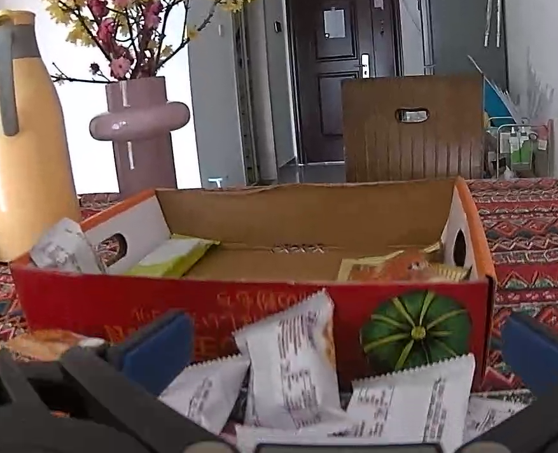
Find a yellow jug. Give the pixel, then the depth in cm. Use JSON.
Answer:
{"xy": [18, 153], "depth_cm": 49.7}

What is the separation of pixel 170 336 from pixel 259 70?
4033mm

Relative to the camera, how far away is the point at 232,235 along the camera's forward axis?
1.628 ft

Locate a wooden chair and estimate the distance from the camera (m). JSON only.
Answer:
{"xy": [412, 127], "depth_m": 1.200}

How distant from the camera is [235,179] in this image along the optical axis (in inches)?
139.48

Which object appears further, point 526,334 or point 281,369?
point 281,369

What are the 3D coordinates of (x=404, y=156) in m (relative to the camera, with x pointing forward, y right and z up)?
(1.217, 0.331, 0.186)

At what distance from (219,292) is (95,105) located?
294.3cm

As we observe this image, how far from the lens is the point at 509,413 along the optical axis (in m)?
0.189

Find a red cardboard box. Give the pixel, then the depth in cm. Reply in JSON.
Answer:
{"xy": [247, 308], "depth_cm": 25.1}

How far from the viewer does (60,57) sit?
9.681 feet

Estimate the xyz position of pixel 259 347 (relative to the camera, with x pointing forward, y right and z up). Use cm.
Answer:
(22.9, -1.1, -5.9)

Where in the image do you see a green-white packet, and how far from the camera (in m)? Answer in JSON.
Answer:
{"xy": [174, 257], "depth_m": 0.432}

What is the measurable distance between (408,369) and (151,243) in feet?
1.057

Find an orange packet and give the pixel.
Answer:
(399, 270)

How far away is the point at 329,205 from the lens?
45.5 centimetres

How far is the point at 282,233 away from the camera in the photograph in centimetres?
47.9

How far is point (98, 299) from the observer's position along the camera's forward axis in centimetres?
28.3

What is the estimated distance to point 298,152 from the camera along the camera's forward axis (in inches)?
196.46

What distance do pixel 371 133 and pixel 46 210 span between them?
0.913 metres

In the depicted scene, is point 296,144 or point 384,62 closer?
point 384,62

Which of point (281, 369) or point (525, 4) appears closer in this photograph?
point (281, 369)
